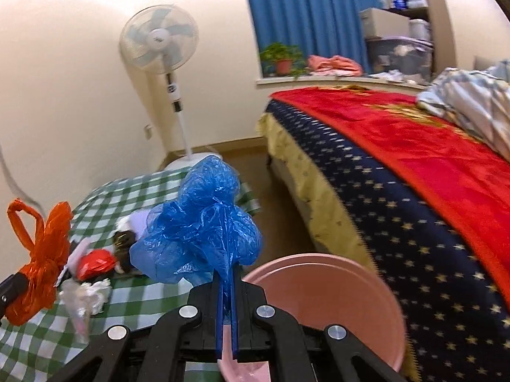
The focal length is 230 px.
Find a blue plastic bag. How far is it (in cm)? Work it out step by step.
Location: (198, 234)
Endpoints: (164, 203), (246, 264)
Size in the image = sqrt((246 - 164)^2 + (264 - 203)^2) = 102 px
Real size ≈ 5.4 cm
Depth = focal length * real size / size in the image = 230 * 5.4 / 102 = 12.2 cm
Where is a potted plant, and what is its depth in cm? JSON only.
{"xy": [282, 55], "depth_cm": 140.9}
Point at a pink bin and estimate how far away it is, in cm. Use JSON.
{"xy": [322, 289], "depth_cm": 33.9}
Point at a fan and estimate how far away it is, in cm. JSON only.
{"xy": [158, 40], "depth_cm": 91.0}
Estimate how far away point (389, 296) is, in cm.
23.9
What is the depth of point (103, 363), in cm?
5.1
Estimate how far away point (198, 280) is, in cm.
11.9
